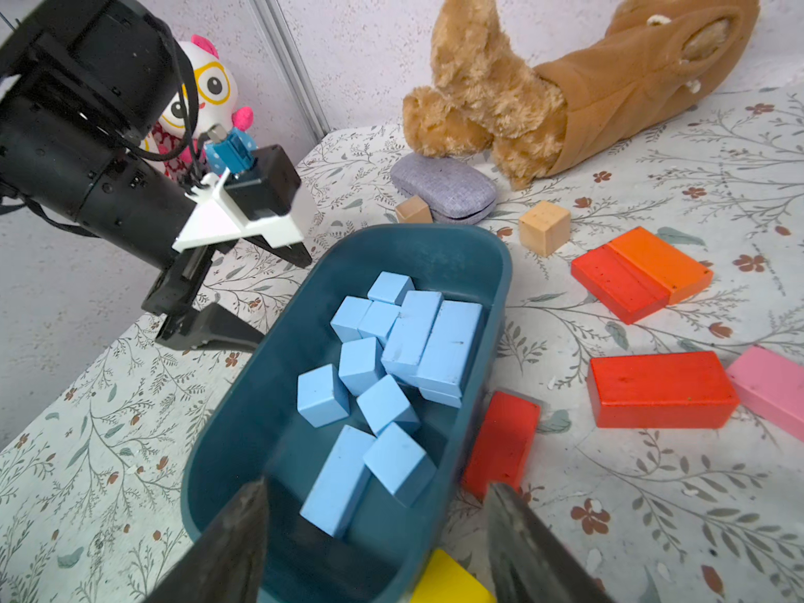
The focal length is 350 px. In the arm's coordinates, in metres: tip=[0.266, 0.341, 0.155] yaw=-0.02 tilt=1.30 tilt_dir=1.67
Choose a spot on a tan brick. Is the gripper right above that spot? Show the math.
Tan brick: at (545, 224)
Going straight down, the gripper lands at: (466, 587)
Offset right in the image: about 0.107 m
Offset up in the image: about 0.221 m
Image right, in the arm's axes = (cos(yaw), sin(yaw)) = (cos(-0.02), sin(-0.02)) = (1.000, -0.020)
Image up, in the arm's axes = (-sin(yaw), cos(yaw)) = (0.020, 1.000)
Move = offset right * image right + offset up * image up = 0.107 * (1.000, -0.020) + 0.221 * (0.020, 1.000) = (0.111, 0.219) m
New position = tip + move = (0.266, 0.341) + (0.111, 0.219) = (0.377, 0.560) m
Distance to move = sqrt(0.111^2 + 0.219^2) = 0.246 m
Lined up (within 0.02 m)? 0.246 >= 0.02, so no
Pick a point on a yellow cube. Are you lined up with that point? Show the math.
Yellow cube: at (451, 599)
Going straight down, the gripper lands at: (466, 587)
Offset right in the image: about -0.009 m
Offset up in the image: about -0.003 m
Image right, in the arm's axes = (cos(yaw), sin(yaw)) = (cos(-0.02), sin(-0.02)) = (1.000, -0.020)
Image up, in the arm's axes = (-sin(yaw), cos(yaw)) = (0.020, 1.000)
Move = offset right * image right + offset up * image up = -0.009 * (1.000, -0.020) + (-0.003) * (0.020, 1.000) = (-0.009, -0.003) m
New position = tip + move = (0.266, 0.341) + (-0.009, -0.003) = (0.257, 0.338) m
Distance to move = sqrt((-0.009)^2 + (-0.003)^2) = 0.009 m
Lined up (within 0.02 m)? 0.009 < 0.02, so yes
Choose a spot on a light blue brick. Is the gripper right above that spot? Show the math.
Light blue brick: at (337, 490)
Going straight down, the gripper lands at: (466, 587)
Offset right in the image: about -0.072 m
Offset up in the image: about 0.049 m
Image right, in the arm's axes = (cos(yaw), sin(yaw)) = (cos(-0.02), sin(-0.02)) = (1.000, -0.020)
Image up, in the arm's axes = (-sin(yaw), cos(yaw)) = (0.020, 1.000)
Move = offset right * image right + offset up * image up = -0.072 * (1.000, -0.020) + 0.049 * (0.020, 1.000) = (-0.071, 0.050) m
New position = tip + move = (0.266, 0.341) + (-0.071, 0.050) = (0.195, 0.391) m
Distance to move = sqrt((-0.071)^2 + 0.050^2) = 0.087 m
Lined up (within 0.02 m)? 0.087 >= 0.02, so no
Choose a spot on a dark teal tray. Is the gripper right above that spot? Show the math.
Dark teal tray: at (330, 579)
Going straight down, the gripper lands at: (466, 587)
Offset right in the image: about -0.080 m
Offset up in the image: about 0.009 m
Image right, in the arm's axes = (cos(yaw), sin(yaw)) = (cos(-0.02), sin(-0.02)) = (1.000, -0.020)
Image up, in the arm's axes = (-sin(yaw), cos(yaw)) = (0.020, 1.000)
Move = offset right * image right + offset up * image up = -0.080 * (1.000, -0.020) + 0.009 * (0.020, 1.000) = (-0.080, 0.011) m
New position = tip + move = (0.266, 0.341) + (-0.080, 0.011) = (0.186, 0.352) m
Distance to move = sqrt((-0.080)^2 + 0.011^2) = 0.081 m
Lined up (within 0.02 m)? 0.081 >= 0.02, so no
